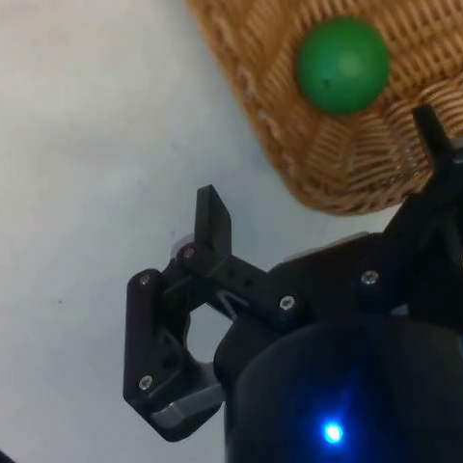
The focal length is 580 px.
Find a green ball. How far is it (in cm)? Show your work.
Position in the image: (342, 60)
Edges: (296, 65), (389, 65)
Apparent size = 389 − 296 = 93 px
Physical size ≈ 4.5 cm
Distance from the camera = focal length × physical size ÷ apparent size = 580 × 4.5 ÷ 93 = 28.1 cm
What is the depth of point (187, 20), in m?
0.306
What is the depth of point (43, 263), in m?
0.418
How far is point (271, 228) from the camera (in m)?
0.388
